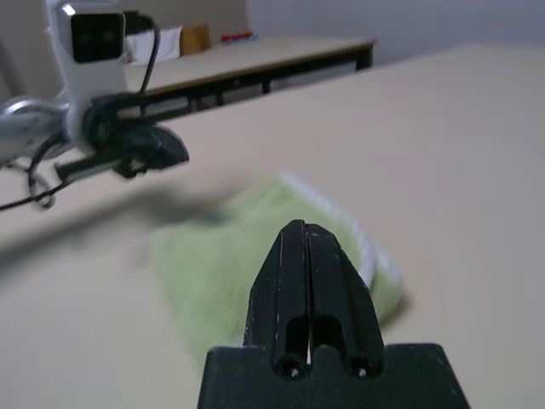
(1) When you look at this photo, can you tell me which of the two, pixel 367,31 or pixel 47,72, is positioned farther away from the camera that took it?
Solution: Pixel 47,72.
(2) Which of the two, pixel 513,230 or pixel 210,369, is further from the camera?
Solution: Pixel 513,230.
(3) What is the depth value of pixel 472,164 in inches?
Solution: 14.7 in.
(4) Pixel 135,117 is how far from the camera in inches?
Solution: 11.0 in.
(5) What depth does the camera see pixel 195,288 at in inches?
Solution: 10.0 in.
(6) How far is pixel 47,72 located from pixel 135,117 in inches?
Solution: 94.1 in.
